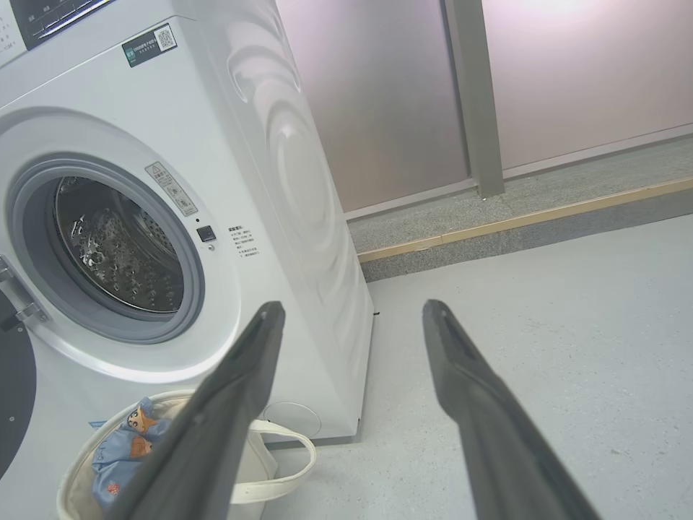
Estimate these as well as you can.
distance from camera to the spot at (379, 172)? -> 1.477 metres
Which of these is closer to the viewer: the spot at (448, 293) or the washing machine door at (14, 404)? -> the washing machine door at (14, 404)
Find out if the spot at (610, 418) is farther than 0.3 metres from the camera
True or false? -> true
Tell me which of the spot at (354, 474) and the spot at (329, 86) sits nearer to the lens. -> the spot at (354, 474)
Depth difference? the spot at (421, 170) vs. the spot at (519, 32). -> 0.296 metres
